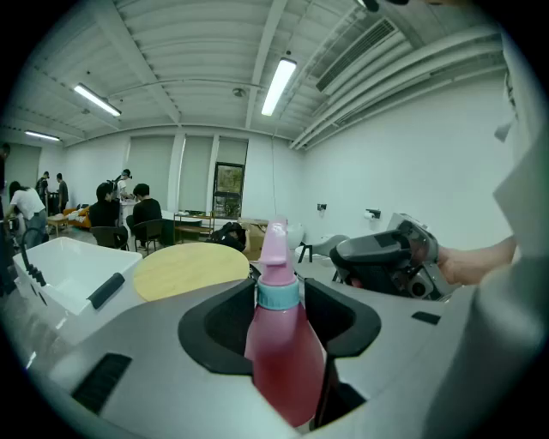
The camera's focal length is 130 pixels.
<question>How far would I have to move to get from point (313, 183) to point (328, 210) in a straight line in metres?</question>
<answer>0.83 meters</answer>
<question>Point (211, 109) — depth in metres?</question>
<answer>1.99 meters</answer>
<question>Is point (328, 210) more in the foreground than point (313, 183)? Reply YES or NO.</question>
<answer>YES</answer>
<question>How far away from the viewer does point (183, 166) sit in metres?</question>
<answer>2.62 meters</answer>
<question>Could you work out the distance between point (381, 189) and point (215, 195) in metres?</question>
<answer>3.27 meters</answer>
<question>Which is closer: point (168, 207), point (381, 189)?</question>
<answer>Point (381, 189)</answer>
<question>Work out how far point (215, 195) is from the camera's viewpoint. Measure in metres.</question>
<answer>3.01 meters</answer>
